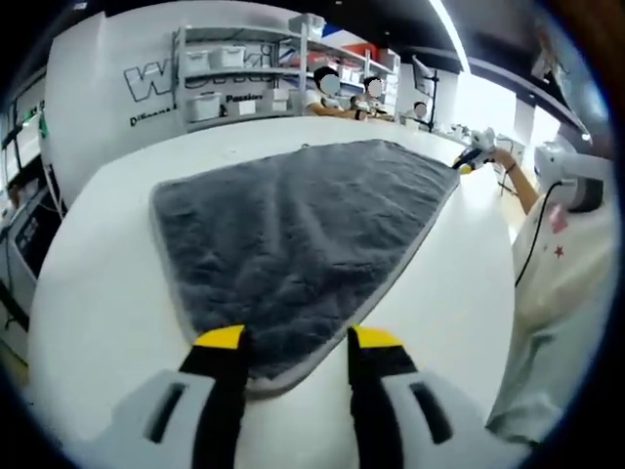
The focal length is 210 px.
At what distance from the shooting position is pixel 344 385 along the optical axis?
0.317 feet

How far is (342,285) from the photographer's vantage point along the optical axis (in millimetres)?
150

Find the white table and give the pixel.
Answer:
[107,293]

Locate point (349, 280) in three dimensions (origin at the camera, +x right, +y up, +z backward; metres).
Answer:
(0.033, -0.036, -0.154)

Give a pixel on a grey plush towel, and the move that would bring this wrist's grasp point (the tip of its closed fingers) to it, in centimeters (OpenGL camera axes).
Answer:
(293, 224), offset (-1.0, 6.1, -8.1)

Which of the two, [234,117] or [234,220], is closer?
[234,220]

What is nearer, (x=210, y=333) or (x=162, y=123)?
(x=210, y=333)

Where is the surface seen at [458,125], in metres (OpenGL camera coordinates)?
(2.661, 1.898, -2.464)

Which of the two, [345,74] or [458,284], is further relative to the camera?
[345,74]

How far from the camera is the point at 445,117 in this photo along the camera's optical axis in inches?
145.72

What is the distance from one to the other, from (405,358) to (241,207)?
0.213 m

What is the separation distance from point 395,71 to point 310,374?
5.586 meters

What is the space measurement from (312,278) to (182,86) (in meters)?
2.398

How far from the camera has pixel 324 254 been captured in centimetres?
17.3

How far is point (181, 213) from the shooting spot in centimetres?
21.7

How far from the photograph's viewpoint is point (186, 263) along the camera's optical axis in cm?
16.0

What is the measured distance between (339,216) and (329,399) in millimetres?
177

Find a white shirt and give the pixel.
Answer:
[557, 293]

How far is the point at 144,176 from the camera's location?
0.360 meters

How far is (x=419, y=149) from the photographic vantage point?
678 mm
